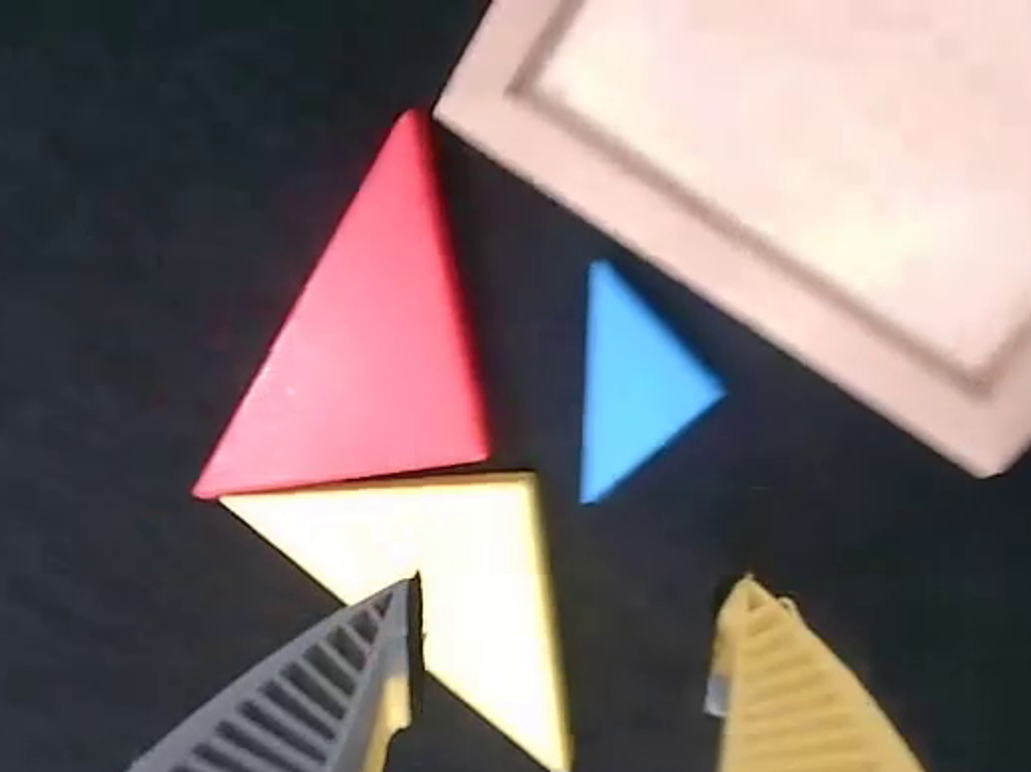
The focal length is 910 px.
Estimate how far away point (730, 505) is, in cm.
18.2
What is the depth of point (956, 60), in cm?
15.0
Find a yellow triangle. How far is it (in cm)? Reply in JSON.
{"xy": [461, 529], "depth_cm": 19.4}
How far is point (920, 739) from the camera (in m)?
0.19
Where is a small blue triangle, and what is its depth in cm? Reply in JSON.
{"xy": [649, 387], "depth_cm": 17.6}
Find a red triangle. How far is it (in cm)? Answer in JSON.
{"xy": [363, 389], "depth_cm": 19.1}
